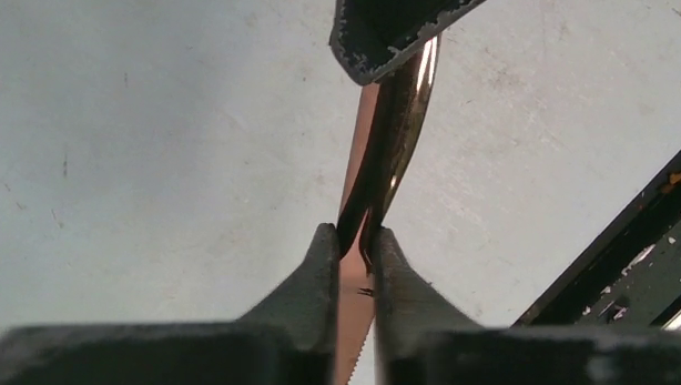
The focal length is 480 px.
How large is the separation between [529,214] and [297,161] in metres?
0.135

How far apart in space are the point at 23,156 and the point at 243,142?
117 millimetres

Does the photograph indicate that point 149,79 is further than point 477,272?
No

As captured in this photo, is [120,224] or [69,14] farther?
[120,224]

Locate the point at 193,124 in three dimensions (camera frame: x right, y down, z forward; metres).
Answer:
(-0.077, -0.036, 0.255)

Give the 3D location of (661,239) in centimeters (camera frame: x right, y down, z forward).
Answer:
(18.9, 2.8, 26.9)

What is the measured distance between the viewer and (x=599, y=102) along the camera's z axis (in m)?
0.248

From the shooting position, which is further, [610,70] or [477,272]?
[477,272]

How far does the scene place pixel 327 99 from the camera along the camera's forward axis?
250 mm

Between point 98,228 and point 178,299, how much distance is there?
2.35 inches

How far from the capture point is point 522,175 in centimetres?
26.1

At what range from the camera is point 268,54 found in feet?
0.801

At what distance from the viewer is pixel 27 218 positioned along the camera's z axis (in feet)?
0.891

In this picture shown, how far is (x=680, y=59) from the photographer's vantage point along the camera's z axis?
0.791ft

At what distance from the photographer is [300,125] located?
0.255m

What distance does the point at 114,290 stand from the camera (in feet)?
0.932

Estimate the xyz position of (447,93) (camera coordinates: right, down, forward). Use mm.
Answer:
(57, -52, 248)

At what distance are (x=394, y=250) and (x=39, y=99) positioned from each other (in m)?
0.224

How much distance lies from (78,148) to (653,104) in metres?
0.312

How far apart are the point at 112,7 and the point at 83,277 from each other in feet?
0.495

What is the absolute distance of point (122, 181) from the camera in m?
0.265
